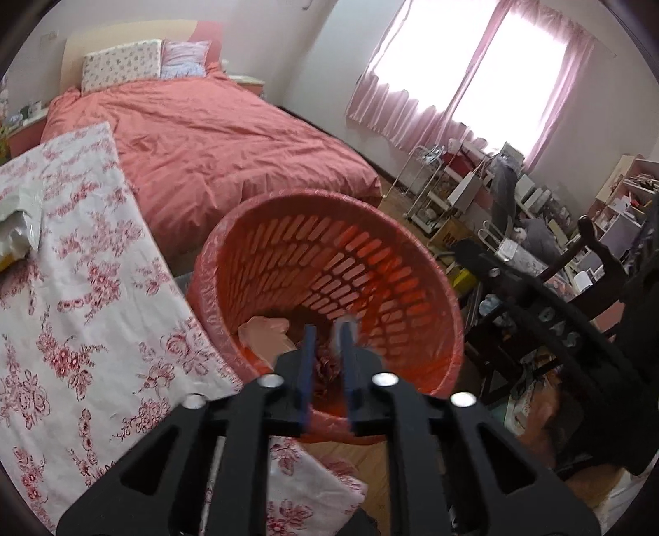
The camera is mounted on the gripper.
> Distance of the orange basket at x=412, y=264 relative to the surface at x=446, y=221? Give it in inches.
61 inches
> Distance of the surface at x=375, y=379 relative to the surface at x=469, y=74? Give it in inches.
95 inches
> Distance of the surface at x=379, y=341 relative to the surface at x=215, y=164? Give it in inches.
27 inches
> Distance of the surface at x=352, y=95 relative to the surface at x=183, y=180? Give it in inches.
92 inches
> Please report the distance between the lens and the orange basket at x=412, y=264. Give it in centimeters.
33 centimeters
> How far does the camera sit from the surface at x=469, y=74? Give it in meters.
1.40 meters
